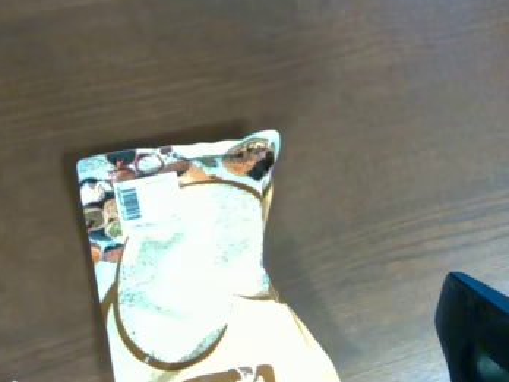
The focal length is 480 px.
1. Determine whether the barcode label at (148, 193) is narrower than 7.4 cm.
Yes
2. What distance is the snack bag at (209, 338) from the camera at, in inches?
13.4 in
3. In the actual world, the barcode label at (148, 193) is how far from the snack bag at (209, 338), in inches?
4.5 in
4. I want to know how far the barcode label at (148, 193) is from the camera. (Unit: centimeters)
35.8 cm
